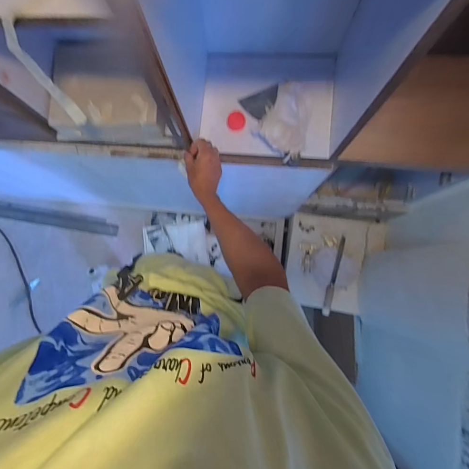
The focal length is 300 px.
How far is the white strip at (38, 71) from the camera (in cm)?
50.4
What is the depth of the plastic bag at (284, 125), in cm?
66.9
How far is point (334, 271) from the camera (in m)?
1.158
